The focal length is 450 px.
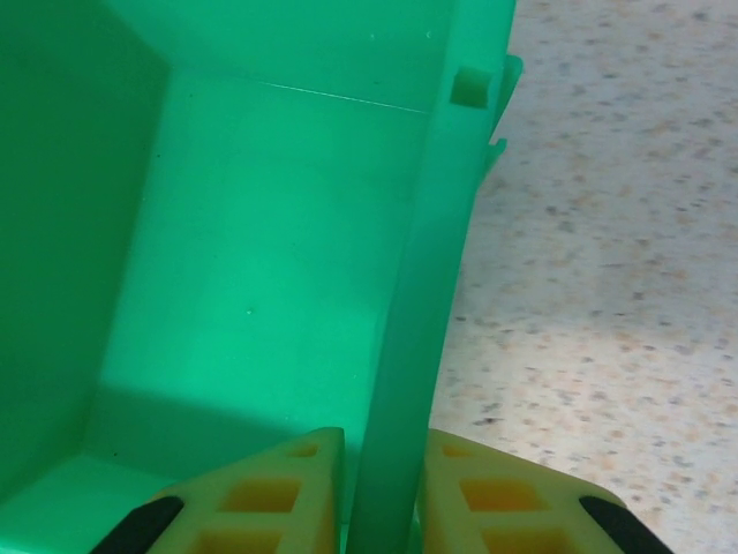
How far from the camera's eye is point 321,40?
0.12 m

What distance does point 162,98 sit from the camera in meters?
0.15

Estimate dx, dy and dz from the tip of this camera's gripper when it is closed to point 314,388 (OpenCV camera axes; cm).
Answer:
(-2.0, 0.1, 5.7)

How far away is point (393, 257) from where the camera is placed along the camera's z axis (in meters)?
0.15

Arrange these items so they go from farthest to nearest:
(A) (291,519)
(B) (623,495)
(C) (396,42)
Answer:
(B) (623,495)
(C) (396,42)
(A) (291,519)

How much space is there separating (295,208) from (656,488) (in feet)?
0.49

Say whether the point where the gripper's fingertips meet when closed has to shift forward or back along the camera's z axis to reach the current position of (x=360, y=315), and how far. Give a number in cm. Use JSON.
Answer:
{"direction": "forward", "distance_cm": 5.6}

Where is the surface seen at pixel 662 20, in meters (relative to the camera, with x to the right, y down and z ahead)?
(0.096, -0.086, 0.148)

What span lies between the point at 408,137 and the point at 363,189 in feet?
0.07

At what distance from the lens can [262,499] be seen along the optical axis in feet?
0.23

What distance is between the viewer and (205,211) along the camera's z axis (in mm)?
155

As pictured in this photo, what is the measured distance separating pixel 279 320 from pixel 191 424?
4.7 centimetres

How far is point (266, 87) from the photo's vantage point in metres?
0.15

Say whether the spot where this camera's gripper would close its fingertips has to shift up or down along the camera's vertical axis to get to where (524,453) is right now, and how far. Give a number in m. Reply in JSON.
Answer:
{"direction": "down", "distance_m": 0.022}

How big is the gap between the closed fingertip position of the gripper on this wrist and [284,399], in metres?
0.07

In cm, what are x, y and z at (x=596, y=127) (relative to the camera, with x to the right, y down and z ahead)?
(7.5, -5.1, 14.9)

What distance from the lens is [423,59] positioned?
0.12 metres

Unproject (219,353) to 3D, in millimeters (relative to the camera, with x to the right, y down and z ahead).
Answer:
(-51, 25, 154)

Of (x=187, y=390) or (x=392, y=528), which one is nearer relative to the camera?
(x=392, y=528)

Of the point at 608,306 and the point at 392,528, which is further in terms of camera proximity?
the point at 608,306

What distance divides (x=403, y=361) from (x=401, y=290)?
0.037 ft

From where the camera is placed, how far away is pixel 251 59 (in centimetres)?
14.0

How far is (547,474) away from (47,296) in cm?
14.2

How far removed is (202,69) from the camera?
0.15 meters

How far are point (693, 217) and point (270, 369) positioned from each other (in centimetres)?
14.8

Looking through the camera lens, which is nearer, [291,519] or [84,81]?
[291,519]

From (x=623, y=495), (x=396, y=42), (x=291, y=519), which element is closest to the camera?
(x=291, y=519)
